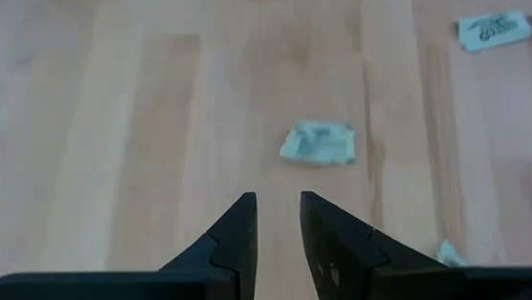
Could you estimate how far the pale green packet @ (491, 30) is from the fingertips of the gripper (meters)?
0.281 meters
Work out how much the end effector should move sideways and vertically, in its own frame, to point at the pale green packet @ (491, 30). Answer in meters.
0.201 meters right, 0.061 meters up
